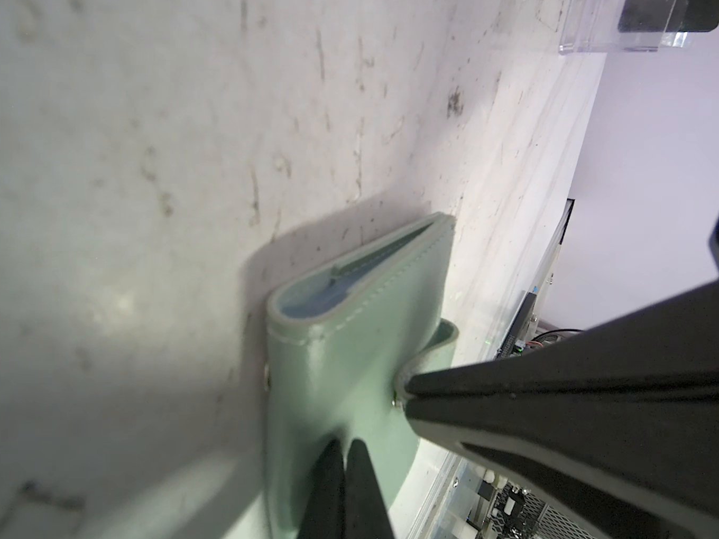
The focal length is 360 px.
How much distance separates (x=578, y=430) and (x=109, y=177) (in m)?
0.105

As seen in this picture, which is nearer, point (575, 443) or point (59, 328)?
point (59, 328)

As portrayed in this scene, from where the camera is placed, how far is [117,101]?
37mm

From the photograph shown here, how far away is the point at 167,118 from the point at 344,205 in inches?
1.53

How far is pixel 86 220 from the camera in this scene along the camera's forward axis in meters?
0.039

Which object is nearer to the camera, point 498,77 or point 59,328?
point 59,328

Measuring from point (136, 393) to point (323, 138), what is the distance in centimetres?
4.8

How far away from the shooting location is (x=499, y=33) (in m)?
0.119

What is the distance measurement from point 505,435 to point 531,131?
17.2cm

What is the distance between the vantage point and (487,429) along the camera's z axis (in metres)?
0.099

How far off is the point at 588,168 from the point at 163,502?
0.722 meters

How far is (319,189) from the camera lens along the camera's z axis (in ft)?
0.217

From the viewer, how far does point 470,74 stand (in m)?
0.110

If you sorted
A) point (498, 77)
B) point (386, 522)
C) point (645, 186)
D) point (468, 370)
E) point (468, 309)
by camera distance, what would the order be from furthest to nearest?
point (645, 186) → point (468, 309) → point (498, 77) → point (468, 370) → point (386, 522)

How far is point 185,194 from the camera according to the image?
0.046 metres

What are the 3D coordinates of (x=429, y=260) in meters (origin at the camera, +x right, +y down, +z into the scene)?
(0.021, -0.003, 0.110)

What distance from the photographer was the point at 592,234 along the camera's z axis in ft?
2.202

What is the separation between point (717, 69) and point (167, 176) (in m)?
0.704

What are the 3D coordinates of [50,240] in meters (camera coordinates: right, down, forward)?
(-0.034, -0.003, 0.037)

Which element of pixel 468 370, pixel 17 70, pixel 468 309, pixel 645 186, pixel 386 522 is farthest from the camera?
pixel 645 186

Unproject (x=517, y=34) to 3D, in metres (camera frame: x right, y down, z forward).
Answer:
(0.060, -0.084, 0.134)

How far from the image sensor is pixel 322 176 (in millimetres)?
66

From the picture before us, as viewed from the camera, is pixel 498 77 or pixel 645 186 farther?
pixel 645 186
